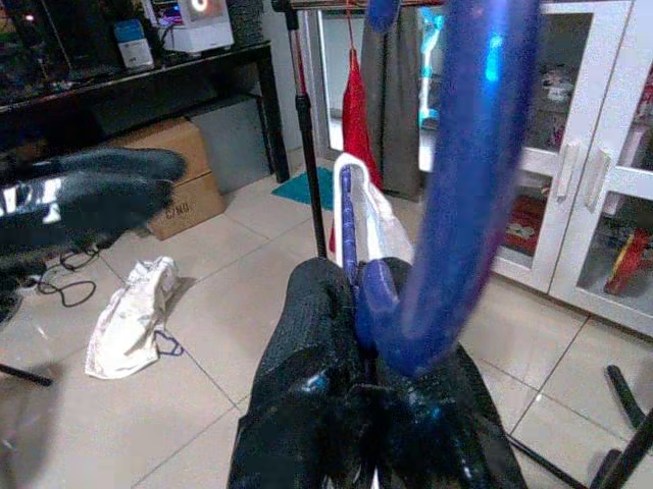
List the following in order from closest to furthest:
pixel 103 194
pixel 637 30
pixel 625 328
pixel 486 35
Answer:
pixel 486 35, pixel 103 194, pixel 637 30, pixel 625 328

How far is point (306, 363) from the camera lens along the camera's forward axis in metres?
0.062

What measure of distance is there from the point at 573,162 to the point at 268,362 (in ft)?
3.429

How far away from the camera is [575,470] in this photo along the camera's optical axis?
2.624 feet

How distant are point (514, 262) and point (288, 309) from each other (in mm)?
1224

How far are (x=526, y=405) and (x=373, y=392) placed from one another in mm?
1024

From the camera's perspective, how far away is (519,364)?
101.0 cm

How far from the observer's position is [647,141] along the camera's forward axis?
0.844 metres

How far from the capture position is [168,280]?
1369mm

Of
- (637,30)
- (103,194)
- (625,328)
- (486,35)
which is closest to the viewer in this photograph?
(486,35)

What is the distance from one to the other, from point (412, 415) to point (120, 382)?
1282mm

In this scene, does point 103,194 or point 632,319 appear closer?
point 103,194

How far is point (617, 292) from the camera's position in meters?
1.019

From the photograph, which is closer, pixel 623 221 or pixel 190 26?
pixel 623 221

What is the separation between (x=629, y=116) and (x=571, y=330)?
21.65 inches

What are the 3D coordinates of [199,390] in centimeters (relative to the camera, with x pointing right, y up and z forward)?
(-32.7, -38.8, 107.9)

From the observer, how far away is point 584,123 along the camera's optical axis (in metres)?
0.879

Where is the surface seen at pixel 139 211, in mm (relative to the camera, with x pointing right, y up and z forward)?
(-68, 12, 151)

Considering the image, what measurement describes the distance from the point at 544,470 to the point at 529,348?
1.003 ft

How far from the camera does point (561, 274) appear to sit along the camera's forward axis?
1.060 m

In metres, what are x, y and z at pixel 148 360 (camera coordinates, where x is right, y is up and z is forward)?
(-0.520, -0.347, 1.218)

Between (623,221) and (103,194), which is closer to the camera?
(103,194)

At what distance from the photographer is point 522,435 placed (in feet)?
2.838
